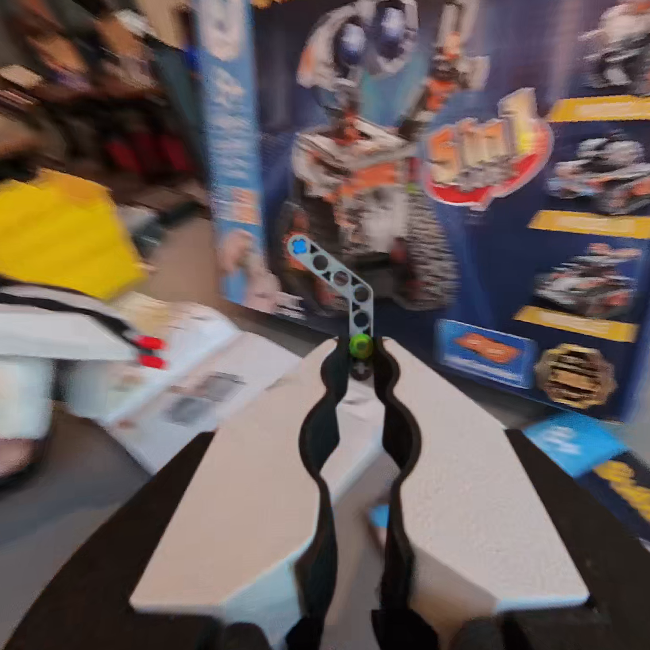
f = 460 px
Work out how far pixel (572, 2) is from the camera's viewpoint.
187 millimetres
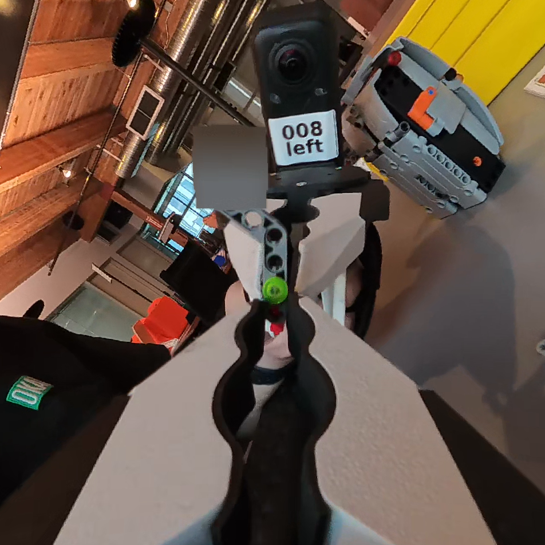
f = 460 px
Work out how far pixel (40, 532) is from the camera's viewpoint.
63 millimetres
